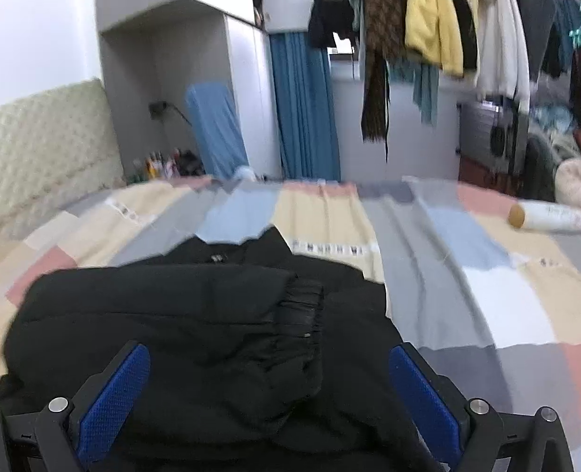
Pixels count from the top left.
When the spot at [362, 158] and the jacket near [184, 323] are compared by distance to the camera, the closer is the jacket near [184, 323].
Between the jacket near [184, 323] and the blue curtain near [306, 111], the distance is 1970 mm.
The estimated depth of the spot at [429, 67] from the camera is 1271 mm.
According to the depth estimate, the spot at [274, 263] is 439 mm from the camera.
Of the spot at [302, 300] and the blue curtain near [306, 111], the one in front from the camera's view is the spot at [302, 300].
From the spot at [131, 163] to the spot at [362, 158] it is 1626 mm.
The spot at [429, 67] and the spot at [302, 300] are 1642 mm apart.
